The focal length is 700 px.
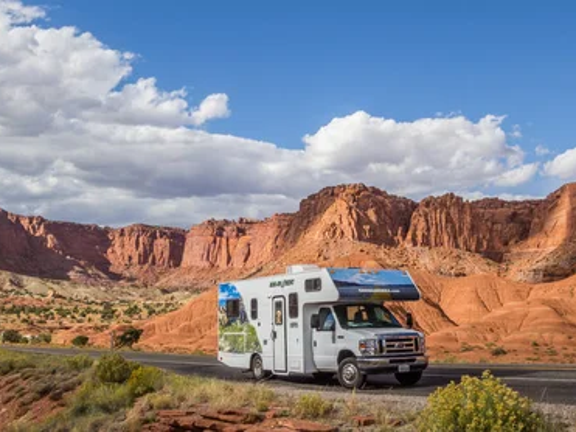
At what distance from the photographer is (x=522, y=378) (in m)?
19.4

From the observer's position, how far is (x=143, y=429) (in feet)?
43.0

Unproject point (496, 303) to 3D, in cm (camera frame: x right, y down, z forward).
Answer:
(1842, 777, 6167)

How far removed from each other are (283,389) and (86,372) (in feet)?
21.0

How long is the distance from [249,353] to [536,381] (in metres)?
8.52

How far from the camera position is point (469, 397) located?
337 inches

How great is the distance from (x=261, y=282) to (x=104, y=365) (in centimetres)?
535

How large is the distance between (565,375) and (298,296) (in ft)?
26.8

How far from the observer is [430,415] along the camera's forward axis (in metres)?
9.12

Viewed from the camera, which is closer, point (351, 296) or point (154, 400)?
point (154, 400)

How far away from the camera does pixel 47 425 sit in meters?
15.9

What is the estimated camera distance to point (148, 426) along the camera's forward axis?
13149mm

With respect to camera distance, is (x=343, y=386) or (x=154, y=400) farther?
(x=343, y=386)

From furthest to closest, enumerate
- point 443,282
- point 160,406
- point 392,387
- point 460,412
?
1. point 443,282
2. point 392,387
3. point 160,406
4. point 460,412

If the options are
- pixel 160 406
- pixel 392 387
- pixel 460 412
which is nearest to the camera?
pixel 460 412

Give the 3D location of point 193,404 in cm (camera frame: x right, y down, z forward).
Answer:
(-189, 378, 1411)

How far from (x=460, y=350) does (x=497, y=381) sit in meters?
37.0

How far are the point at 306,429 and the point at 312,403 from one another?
1.21 meters

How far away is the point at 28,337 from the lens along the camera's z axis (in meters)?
61.3

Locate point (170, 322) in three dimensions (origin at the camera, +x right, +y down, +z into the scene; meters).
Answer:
(-11.46, 10.36, 68.63)

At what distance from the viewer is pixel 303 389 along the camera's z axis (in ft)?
58.1

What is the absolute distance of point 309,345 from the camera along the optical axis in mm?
19069

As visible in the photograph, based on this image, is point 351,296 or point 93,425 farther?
point 351,296
